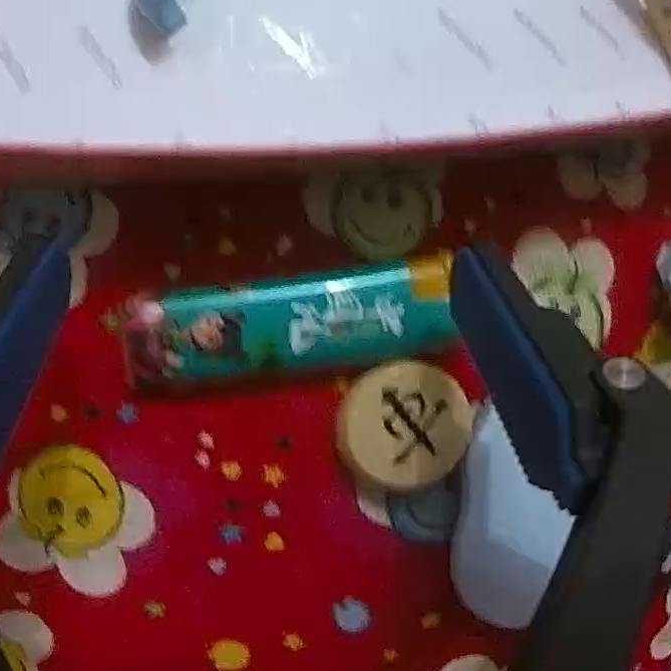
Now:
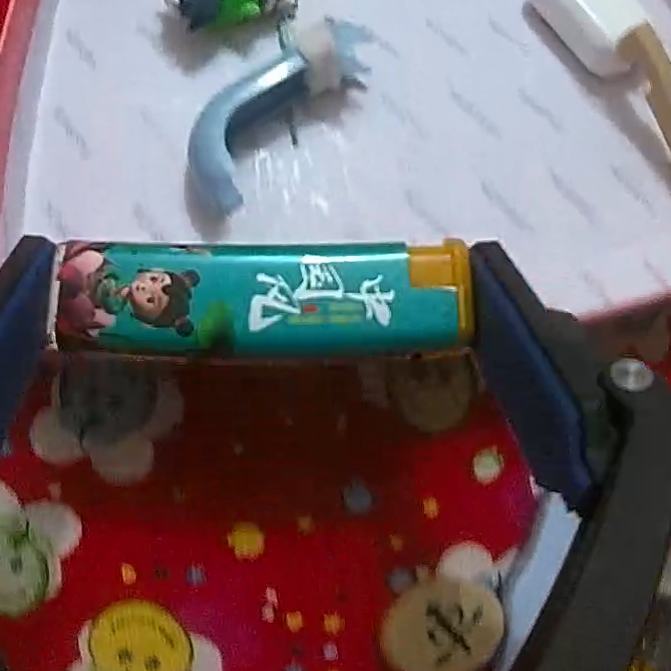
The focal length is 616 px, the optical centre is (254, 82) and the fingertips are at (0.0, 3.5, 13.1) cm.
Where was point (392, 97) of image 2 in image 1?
out of view
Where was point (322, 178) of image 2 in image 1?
[269, 0]
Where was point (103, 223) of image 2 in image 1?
[48, 47]
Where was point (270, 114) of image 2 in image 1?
out of view
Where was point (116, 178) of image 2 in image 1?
[63, 6]
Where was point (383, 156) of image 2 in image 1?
out of view
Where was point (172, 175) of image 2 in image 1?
out of view
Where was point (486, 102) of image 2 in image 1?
out of view
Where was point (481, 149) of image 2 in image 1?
out of view
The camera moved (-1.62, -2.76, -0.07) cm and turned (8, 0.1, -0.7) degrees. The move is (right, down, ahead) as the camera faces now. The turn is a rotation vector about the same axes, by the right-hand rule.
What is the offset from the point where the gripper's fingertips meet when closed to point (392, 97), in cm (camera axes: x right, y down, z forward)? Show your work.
Same point in image 1: out of view, so can't triangulate
Depth ~ 20.4 cm
Right of the camera = (x - centre x) * depth / focal length = (392 - 254) * 20.4 / 616 = 4.6 cm
Down from the camera = (y - centre y) * depth / focal length = (97 - 82) * 20.4 / 616 = 0.5 cm
Offset = (right, down, depth) - fingertips = (4.6, 0.5, 20.4) - (0.0, 3.5, 13.1) = (4.6, -3.0, 7.3) cm
Between the fingers? no
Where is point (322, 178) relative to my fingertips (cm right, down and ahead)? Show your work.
Same point in image 1: (269, 0)
Lens distortion: small
Without the rotation = (269, 0) rotated by (-8, -0.1, 0.7) degrees = (268, 87)
Shift in y = 87 - 178 = -91 px
Pixels from centre = 87 - 82 = 5 px
Depth = (focal length * move down - pixels from centre * move ahead) / shift = (616 * (-2.76) - 5 * (-0.07)) / (-91) = (-1700.16 - (-0.35)) / (-91) = -1699.81 / (-91) = 18.7 cm
Right of the camera = (x - centre x) * depth / focal length = (322 - 254) * 18.7 / 616 = 2.1 cm
Down from the camera = (y - centre y) * depth / focal length = (178 - 82) * 18.7 / 616 = 2.9 cm
Offset = (right, down, depth) - fingertips = (2.1, 2.9, 18.7) - (0.0, 3.5, 13.1) = (2.1, -0.6, 5.6) cm
Between the fingers? no
